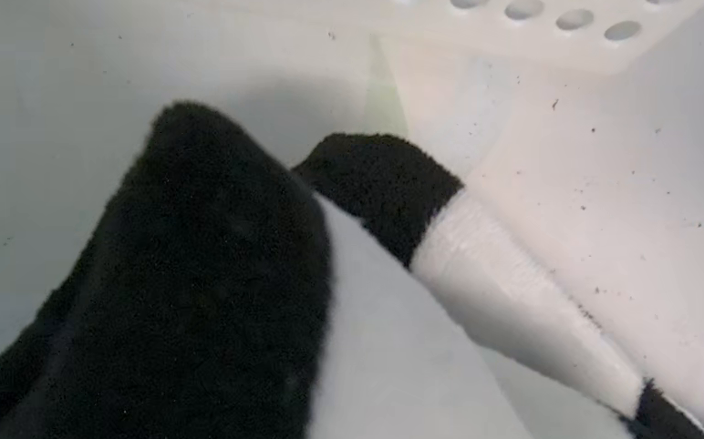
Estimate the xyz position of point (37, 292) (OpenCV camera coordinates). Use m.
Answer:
(-0.066, 0.016, 0.137)

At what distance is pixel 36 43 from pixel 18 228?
3.8 centimetres

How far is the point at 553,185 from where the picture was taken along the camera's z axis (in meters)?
0.174

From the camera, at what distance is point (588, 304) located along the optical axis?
167 mm

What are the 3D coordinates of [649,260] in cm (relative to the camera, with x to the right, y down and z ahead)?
(8.9, 1.2, 17.7)

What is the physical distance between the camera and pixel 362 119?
16.3 centimetres

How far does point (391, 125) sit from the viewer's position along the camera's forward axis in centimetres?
16.4

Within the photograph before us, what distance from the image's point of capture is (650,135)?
188mm

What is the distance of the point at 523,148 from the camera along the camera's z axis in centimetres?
17.4

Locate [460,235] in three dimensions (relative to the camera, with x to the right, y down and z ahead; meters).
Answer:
(0.020, 0.003, 0.110)

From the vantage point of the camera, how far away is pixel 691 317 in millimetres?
176

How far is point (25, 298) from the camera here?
0.136 m

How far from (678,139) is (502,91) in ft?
0.202

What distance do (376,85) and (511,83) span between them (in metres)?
0.040

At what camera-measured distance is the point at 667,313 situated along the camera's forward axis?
0.570 feet
